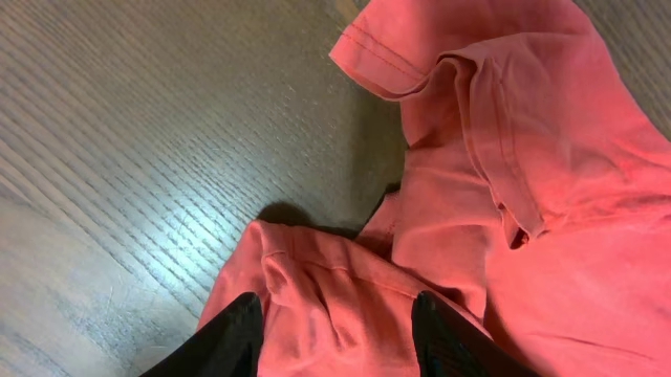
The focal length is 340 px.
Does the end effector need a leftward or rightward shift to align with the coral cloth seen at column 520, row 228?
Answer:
right
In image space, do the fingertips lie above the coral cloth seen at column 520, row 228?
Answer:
no
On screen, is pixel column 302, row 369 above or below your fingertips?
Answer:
below
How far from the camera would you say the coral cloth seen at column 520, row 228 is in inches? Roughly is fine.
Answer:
around 7 in
